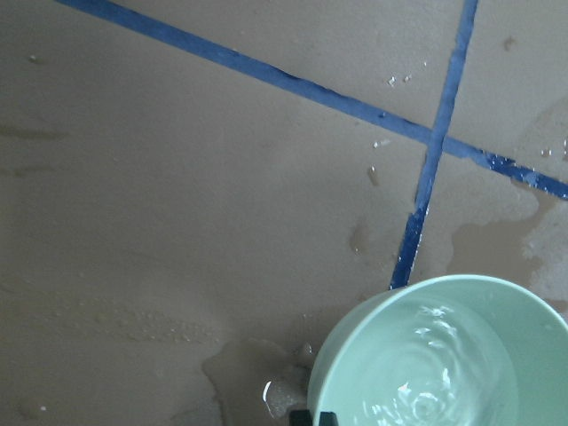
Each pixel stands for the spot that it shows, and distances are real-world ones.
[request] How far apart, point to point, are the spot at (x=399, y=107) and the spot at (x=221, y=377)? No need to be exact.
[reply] 18 cm
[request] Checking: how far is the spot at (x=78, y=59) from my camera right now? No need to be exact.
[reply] 21 cm
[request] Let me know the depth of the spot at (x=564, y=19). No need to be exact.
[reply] 27 cm
